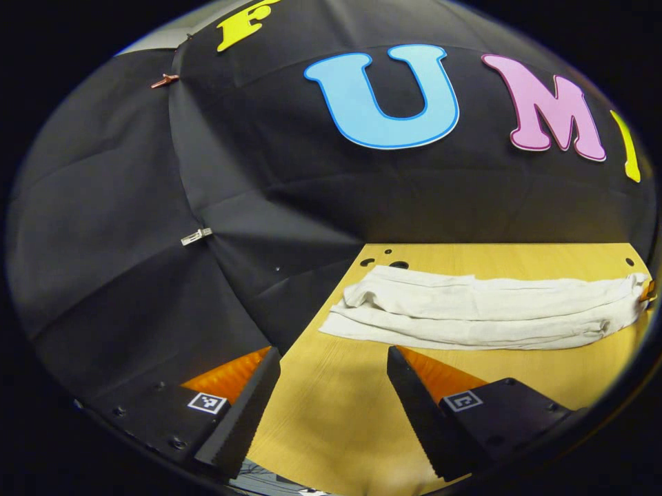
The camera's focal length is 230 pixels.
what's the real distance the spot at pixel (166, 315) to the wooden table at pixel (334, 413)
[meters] Approximately 0.531 m.
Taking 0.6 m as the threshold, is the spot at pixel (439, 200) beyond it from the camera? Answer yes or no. No
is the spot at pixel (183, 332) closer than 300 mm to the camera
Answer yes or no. No
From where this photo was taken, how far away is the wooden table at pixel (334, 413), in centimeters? Estimated at 25.1 cm.
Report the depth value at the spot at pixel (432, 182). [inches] 18.3 in, roughly.
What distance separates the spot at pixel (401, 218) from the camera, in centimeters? The depth is 59.7 cm.
